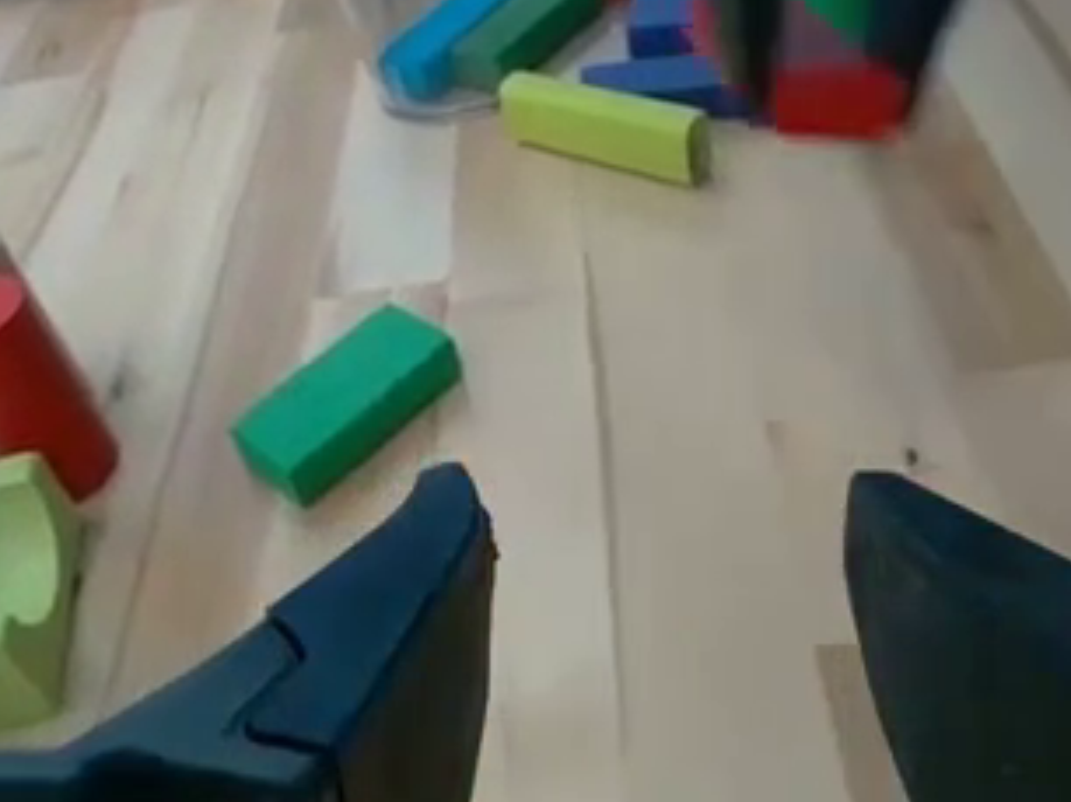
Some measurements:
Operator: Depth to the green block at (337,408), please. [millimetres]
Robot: 303 millimetres
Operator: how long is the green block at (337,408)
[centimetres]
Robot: 6 centimetres
